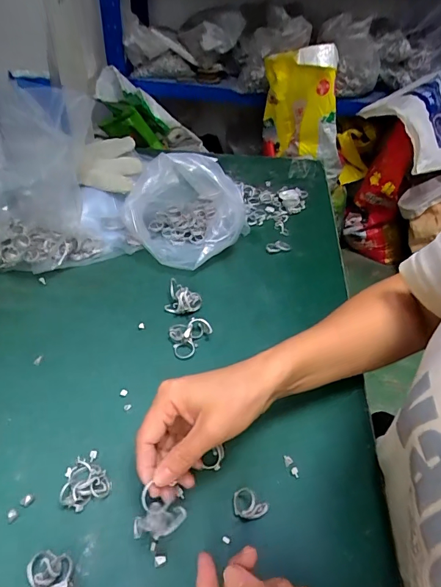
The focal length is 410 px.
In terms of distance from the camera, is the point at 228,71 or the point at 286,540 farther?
the point at 228,71

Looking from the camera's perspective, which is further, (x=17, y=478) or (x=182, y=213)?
(x=182, y=213)

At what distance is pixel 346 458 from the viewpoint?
369 millimetres

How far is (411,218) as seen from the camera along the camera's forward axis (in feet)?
4.951

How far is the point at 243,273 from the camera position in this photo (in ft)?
1.825

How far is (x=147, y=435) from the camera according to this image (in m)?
0.298

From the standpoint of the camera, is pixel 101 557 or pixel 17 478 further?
pixel 17 478

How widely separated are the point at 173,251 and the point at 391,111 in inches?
45.62

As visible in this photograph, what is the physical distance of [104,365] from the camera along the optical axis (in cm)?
43.6

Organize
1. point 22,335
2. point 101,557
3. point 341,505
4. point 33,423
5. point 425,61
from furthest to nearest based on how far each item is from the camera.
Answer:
point 425,61, point 22,335, point 33,423, point 341,505, point 101,557

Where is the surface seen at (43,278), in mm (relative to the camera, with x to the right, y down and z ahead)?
(-224, -19, 519)

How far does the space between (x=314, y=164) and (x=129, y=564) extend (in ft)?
2.274

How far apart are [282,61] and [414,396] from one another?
1348mm

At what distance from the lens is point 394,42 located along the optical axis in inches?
59.48

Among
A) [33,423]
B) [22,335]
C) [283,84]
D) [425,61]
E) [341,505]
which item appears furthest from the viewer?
[425,61]

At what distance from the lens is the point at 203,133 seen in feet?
6.762

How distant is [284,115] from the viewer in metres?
1.473

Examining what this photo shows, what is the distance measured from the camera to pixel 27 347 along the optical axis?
1.475 feet

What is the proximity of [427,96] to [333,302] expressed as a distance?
126.0cm

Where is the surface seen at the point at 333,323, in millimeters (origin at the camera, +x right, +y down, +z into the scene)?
(101, 27, 368)

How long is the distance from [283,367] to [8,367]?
293 millimetres

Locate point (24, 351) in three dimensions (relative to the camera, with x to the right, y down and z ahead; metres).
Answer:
(-0.213, 0.063, 0.445)

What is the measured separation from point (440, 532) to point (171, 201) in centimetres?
55.4
